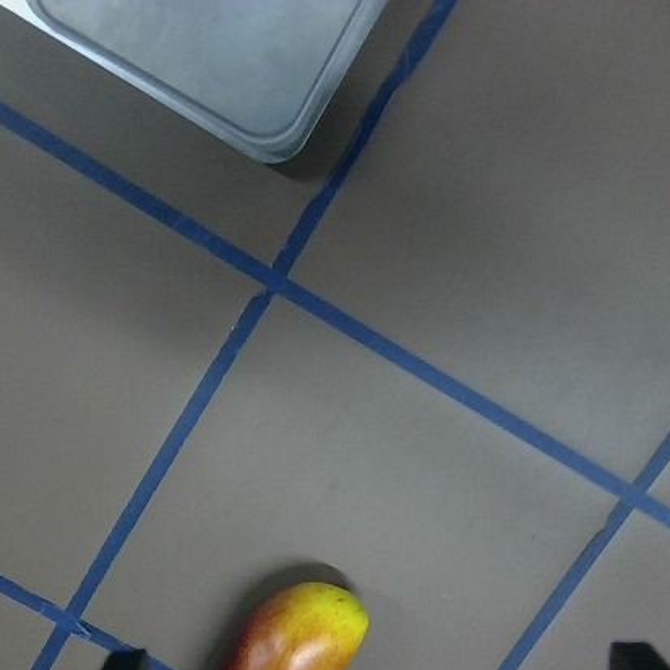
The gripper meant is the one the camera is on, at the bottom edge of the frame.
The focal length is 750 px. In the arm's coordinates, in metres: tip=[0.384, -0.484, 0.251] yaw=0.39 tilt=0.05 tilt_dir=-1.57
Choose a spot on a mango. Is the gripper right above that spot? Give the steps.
Mango: at (299, 641)
Spot straight below the gripper: (350, 419)
Error right in the picture ≈ -0.029 m
Error up in the picture ≈ -0.111 m
Picture right, in the arm's axes = (cos(yaw), sin(yaw)) = (cos(0.39), sin(0.39)) = (0.925, 0.380)
Picture up, in the arm's axes = (-sin(yaw), cos(yaw)) = (-0.380, 0.925)
Move = error right * picture right + error up * picture up = -0.029 * (0.925, 0.380) + (-0.111) * (-0.380, 0.925) = (0.015, -0.114) m
Target = tip + move = (0.384, -0.484) + (0.015, -0.114) = (0.399, -0.598) m
Distance to move = sqrt(0.015^2 + (-0.114)^2) = 0.115 m
Lined up (within 0.02 m)? 0.115 >= 0.02, so no
